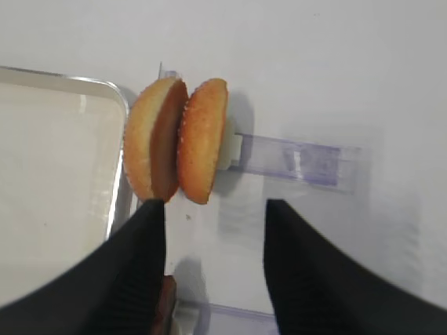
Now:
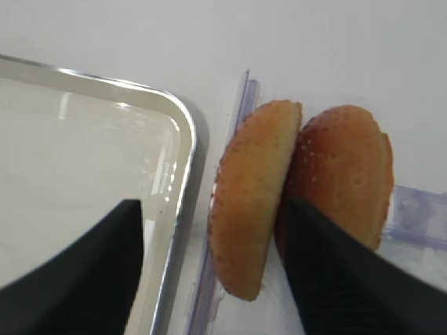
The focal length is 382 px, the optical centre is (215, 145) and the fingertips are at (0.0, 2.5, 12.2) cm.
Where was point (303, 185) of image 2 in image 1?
[181, 128]
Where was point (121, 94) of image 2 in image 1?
[80, 86]
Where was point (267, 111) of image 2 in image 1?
[155, 82]
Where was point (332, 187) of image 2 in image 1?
[192, 125]
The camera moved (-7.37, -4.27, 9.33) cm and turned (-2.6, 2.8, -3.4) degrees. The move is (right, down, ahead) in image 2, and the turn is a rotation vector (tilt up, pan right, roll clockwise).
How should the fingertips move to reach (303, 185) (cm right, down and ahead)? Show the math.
Match in image 1: (181, 128)
Lens distortion: small
With the camera's turn undone = (181, 128) rotated by (2.6, -2.8, 3.4) degrees = (164, 108)
Parallax in x = 164 - 303 = -139 px
Pixels from centre = 164 - 215 = -51 px
Depth = (focal length * move right - pixels from centre * move ahead) / parallax = (382 * (-7.37) - (-51) * 9.33) / (-139) = (-2815.34 - (-475.83)) / (-139) = -2339.51 / (-139) = 16.8 cm
Right of the camera = (x - centre x) * depth / focal length = (303 - 215) * 16.8 / 382 = 3.9 cm
Down from the camera = (y - centre y) * depth / focal length = (185 - 145) * 16.8 / 382 = 1.8 cm
From the fingertips = (right, down, depth) - fingertips = (3.9, 1.8, 16.8) - (0.0, 2.5, 12.2) = (3.9, -0.7, 4.6) cm
Between the fingers? no
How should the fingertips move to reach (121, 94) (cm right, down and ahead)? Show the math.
Match in image 1: (80, 86)
Lens distortion: small
With the camera's turn undone = (80, 86) rotated by (2.6, -2.8, 3.4) degrees = (62, 58)
Parallax in x = 62 - 121 = -59 px
Pixels from centre = 62 - 215 = -153 px
Depth = (focal length * move right - pixels from centre * move ahead) / parallax = (382 * (-7.37) - (-153) * 9.33) / (-59) = (-2815.34 - (-1427.49)) / (-59) = -1387.85 / (-59) = 23.5 cm
Right of the camera = (x - centre x) * depth / focal length = (121 - 215) * 23.5 / 382 = -5.8 cm
Down from the camera = (y - centre y) * depth / focal length = (94 - 145) * 23.5 / 382 = -3.1 cm
From the fingertips = (right, down, depth) - fingertips = (-5.8, -3.1, 23.5) - (0.0, 2.5, 12.2) = (-5.8, -5.6, 11.3) cm
Between the fingers? no
